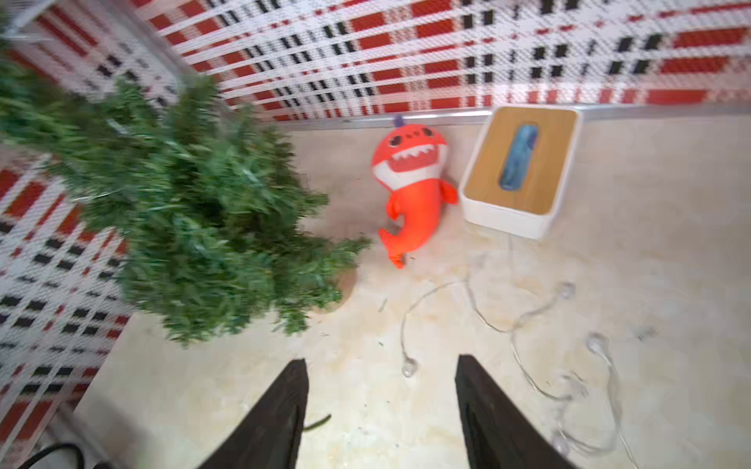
### How far off is the orange shark-shaped plush toy from the hand's fingertips, in centimeters? Just the number.
35.3

